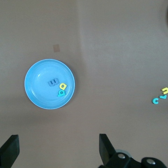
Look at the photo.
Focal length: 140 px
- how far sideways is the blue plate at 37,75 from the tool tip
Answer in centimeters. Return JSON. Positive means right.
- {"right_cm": -11.4}
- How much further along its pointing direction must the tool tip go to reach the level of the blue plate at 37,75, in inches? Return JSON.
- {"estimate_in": 15.3}
